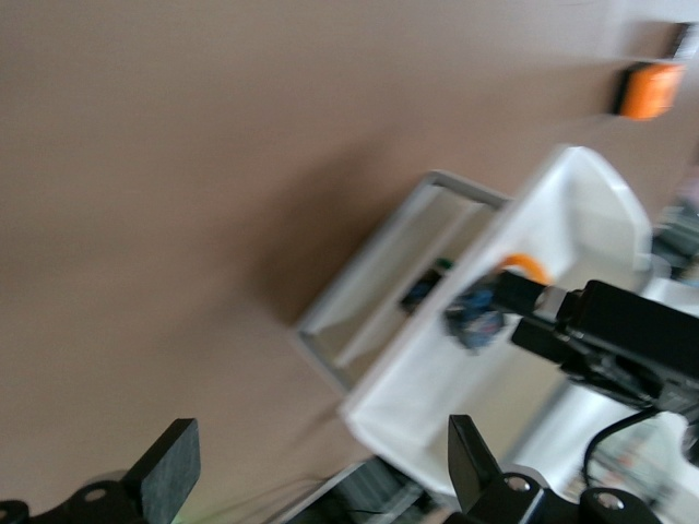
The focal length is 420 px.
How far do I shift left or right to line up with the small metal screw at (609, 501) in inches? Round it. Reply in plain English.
To be in line with the small metal screw at (609, 501), the fingertips should slide 3 inches to the right.
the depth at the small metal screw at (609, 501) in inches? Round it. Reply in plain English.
In camera coordinates, the small metal screw at (609, 501) has a depth of 4 inches.
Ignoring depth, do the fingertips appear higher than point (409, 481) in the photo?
Yes.
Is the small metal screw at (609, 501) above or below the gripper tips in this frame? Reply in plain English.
In the frame, the small metal screw at (609, 501) is below the gripper tips.
